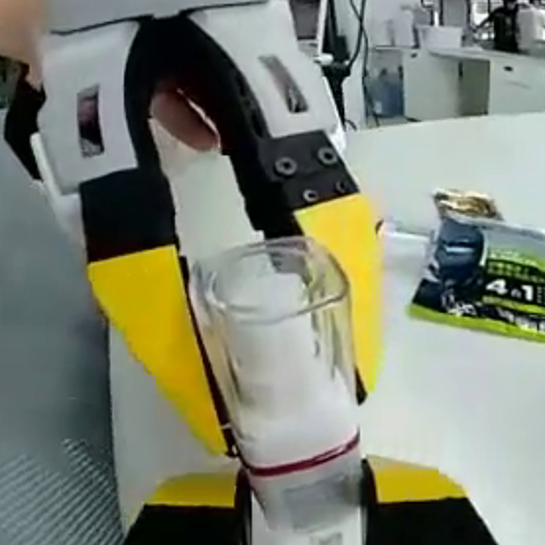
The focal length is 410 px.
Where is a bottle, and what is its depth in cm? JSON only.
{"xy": [280, 361], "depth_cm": 7.4}
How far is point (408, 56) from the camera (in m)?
3.233
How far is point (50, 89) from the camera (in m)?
0.092
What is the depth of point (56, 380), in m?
0.214
